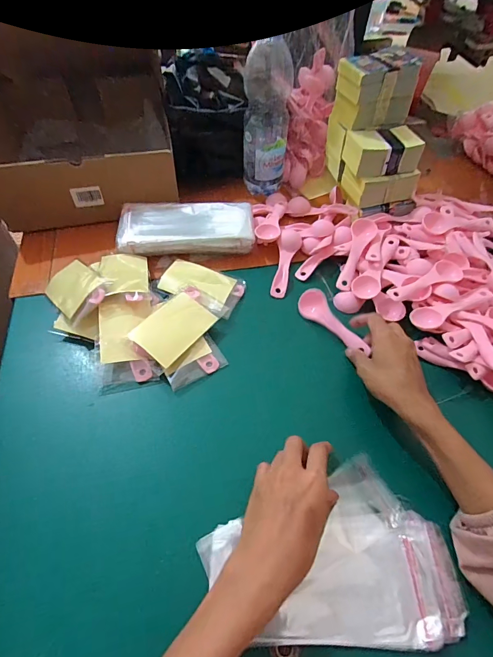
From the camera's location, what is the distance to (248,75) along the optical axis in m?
0.475

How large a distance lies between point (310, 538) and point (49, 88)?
0.766 metres

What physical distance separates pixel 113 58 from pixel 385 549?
80.5cm

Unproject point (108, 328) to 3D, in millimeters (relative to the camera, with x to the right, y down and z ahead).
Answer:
(-161, 0, 421)

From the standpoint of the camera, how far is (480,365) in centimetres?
40.8

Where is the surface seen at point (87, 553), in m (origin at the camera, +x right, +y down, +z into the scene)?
(-0.151, 0.214, 0.343)

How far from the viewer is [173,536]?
0.359 metres

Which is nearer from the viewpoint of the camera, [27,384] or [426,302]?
[27,384]

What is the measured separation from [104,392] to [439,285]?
1.405ft

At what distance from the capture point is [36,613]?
313 mm

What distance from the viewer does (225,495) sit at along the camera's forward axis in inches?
14.94

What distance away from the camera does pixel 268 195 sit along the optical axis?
2.005 ft

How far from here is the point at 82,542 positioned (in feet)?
1.134

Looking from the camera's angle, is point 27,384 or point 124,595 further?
point 27,384

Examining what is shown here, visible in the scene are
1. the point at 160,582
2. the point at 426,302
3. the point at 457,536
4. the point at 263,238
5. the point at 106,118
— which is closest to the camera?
the point at 457,536

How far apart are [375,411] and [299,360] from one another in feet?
0.338

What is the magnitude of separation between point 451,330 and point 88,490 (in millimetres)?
448

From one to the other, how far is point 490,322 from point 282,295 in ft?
0.825

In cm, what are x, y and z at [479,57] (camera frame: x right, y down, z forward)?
(51.9, -60.6, 80.6)

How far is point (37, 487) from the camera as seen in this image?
35.3cm

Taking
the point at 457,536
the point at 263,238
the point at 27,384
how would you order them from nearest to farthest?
1. the point at 457,536
2. the point at 27,384
3. the point at 263,238

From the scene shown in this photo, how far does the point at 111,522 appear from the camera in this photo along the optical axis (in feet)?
1.177
